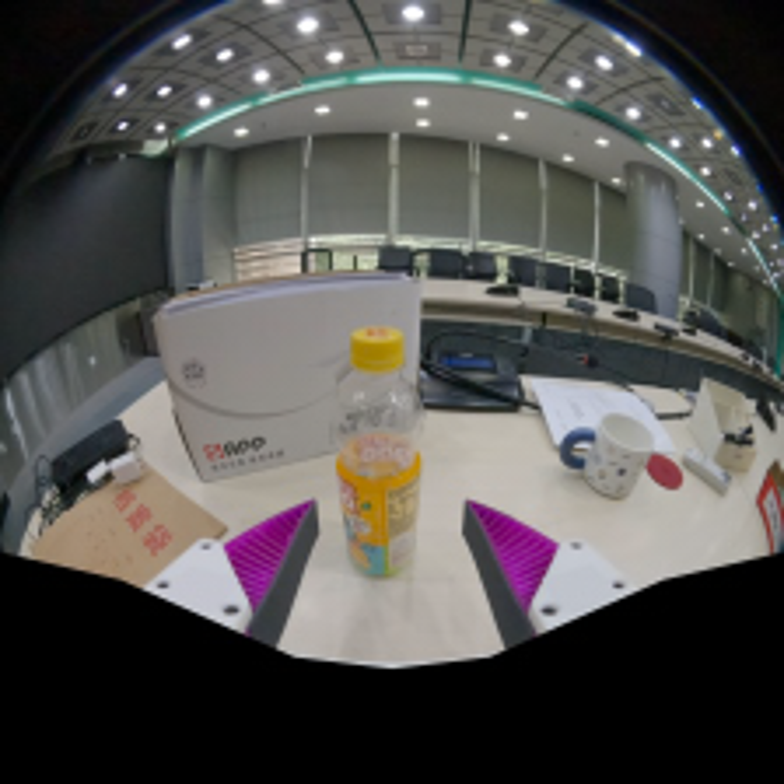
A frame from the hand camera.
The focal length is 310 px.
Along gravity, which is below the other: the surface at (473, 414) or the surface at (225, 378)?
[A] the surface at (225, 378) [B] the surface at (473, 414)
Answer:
B
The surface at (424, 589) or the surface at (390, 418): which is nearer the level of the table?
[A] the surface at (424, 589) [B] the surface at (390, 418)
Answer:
A
